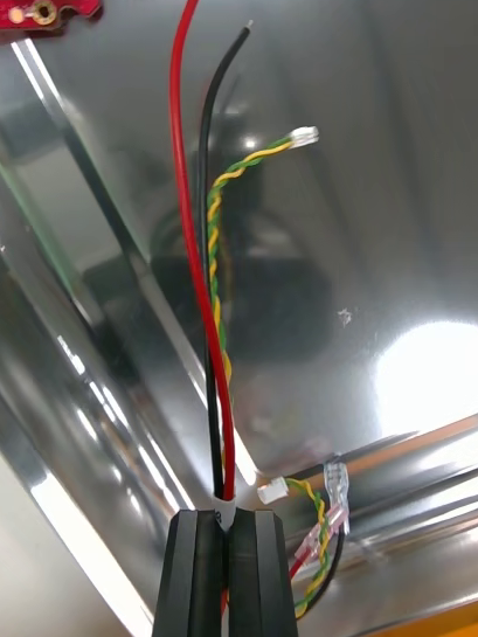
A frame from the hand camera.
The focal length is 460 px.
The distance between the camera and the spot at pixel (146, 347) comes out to 6.0 inches.
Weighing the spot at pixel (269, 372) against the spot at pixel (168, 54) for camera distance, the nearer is the spot at pixel (168, 54).
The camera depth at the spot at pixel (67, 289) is 5.7 inches.
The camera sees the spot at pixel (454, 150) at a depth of 5.2 inches.
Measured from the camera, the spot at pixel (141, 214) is 5.4 inches away.
